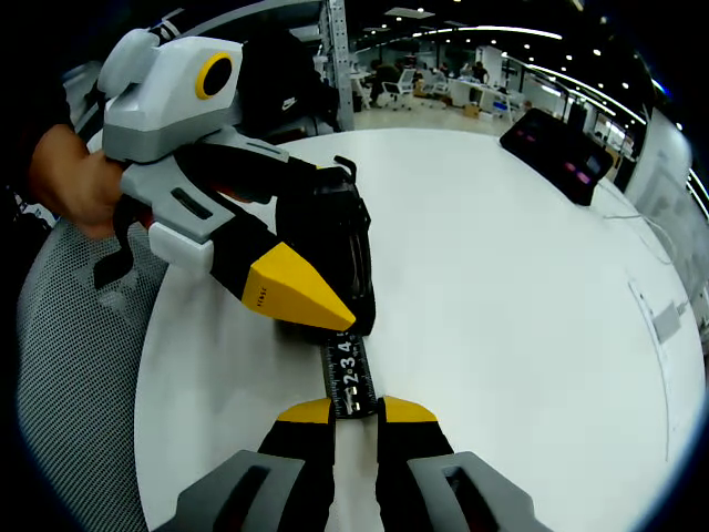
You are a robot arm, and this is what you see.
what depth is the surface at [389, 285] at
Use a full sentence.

The z-distance from the camera to the surface at [389, 285] is 7.1 inches.

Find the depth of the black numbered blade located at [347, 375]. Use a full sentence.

Measured from the camera, the black numbered blade located at [347, 375] is 4.7 inches away.

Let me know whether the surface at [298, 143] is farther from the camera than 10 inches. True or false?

true

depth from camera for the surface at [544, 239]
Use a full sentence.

The camera sees the surface at [544, 239] at a depth of 7.7 inches.

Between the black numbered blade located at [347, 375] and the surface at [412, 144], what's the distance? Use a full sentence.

The vector from the black numbered blade located at [347, 375] to the surface at [412, 144] has a length of 15.1 inches.

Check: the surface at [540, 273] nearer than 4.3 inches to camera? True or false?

false

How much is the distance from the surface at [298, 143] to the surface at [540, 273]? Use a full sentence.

The distance of the surface at [298, 143] from the surface at [540, 273] is about 18.1 inches.

